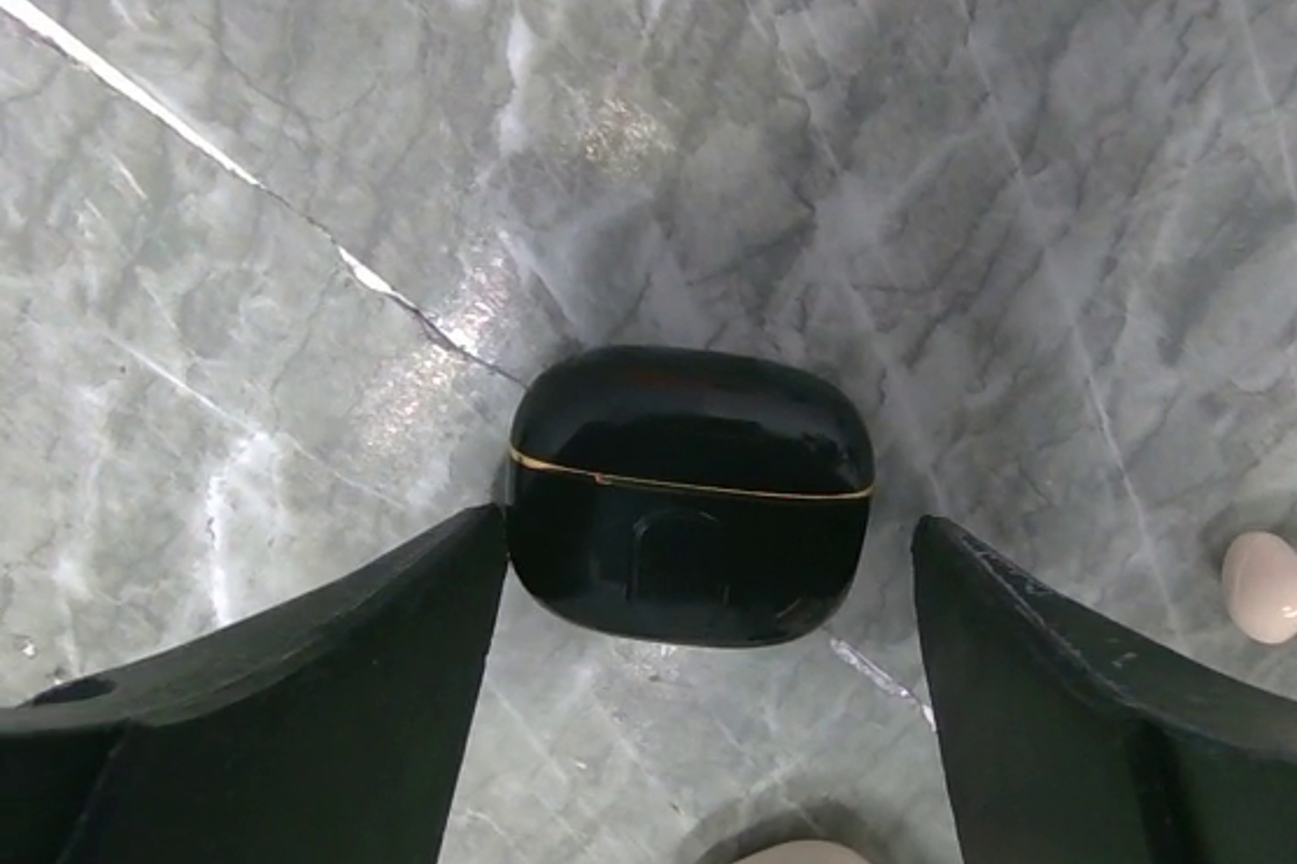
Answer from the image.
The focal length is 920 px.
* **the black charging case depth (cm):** 12.5
